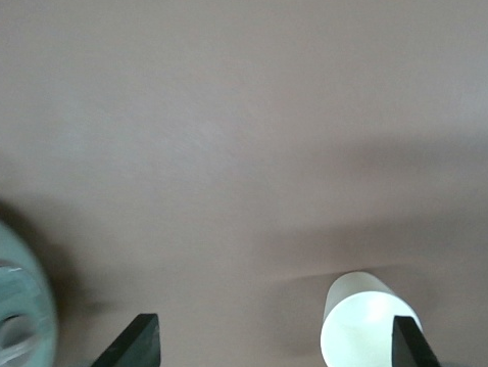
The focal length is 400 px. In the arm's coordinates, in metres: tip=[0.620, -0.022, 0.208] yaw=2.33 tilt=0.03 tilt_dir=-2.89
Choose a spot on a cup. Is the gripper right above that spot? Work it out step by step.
Cup: pixel (360, 342)
Spot straight below the gripper: (286, 239)
Offset right in the image ~ 0.058 m
Offset up in the image ~ -0.069 m
Image right, in the arm's axes = (cos(yaw), sin(yaw)) = (cos(2.33), sin(2.33)) = (-0.688, 0.725)
Image up, in the arm's axes = (-sin(yaw), cos(yaw)) = (-0.725, -0.688)
Move = offset right * image right + offset up * image up = 0.058 * (-0.688, 0.725) + (-0.069) * (-0.725, -0.688) = (0.010, 0.090) m
New position = tip + move = (0.620, -0.022) + (0.010, 0.090) = (0.630, 0.068) m
Length of the move = sqrt(0.010**2 + 0.090**2) = 0.091 m
Lined up (within 0.02 m)? 0.091 >= 0.02, so no
